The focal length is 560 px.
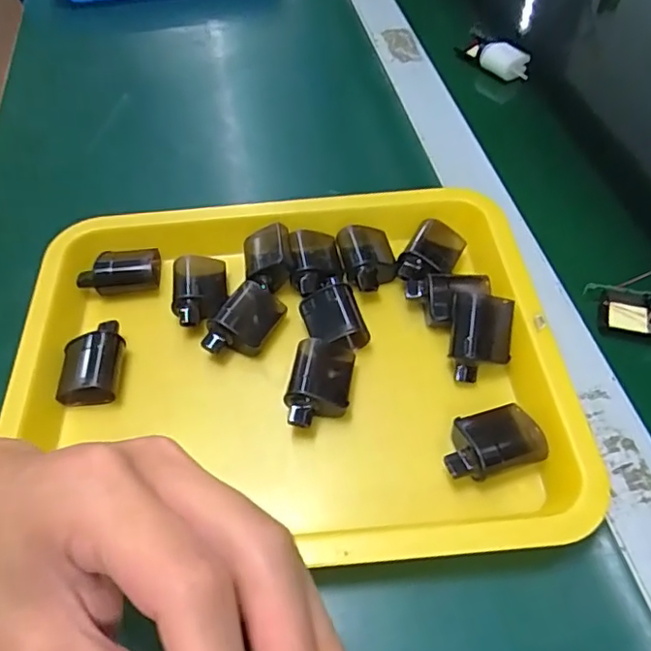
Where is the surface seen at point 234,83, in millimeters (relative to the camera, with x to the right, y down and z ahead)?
(-95, -254, 597)

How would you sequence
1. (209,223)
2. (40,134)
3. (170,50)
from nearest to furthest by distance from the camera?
(209,223), (40,134), (170,50)

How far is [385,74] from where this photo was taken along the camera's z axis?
0.59 m

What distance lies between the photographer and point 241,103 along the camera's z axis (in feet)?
1.89

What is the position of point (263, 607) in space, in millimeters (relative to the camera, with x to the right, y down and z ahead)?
(-15, 67, 133)

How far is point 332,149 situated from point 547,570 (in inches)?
18.43

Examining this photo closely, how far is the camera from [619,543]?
303 mm

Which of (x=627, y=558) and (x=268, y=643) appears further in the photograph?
(x=627, y=558)

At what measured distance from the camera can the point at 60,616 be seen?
5.65 inches

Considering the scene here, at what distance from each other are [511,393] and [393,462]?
8.8cm

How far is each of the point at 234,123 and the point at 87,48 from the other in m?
0.23

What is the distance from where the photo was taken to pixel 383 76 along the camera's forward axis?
59.0cm

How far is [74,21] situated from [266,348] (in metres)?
0.57

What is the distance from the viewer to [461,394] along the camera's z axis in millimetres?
357

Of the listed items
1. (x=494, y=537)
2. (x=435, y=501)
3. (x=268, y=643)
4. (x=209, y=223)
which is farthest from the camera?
(x=209, y=223)

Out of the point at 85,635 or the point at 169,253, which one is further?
the point at 169,253

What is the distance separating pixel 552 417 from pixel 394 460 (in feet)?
0.33

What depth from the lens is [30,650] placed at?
5.62 inches

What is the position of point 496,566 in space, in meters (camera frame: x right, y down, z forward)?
(0.091, 0.129, 0.300)

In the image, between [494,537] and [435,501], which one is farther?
[435,501]

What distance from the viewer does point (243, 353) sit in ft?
1.24

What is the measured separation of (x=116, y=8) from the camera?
0.71 metres

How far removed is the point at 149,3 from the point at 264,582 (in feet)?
2.55
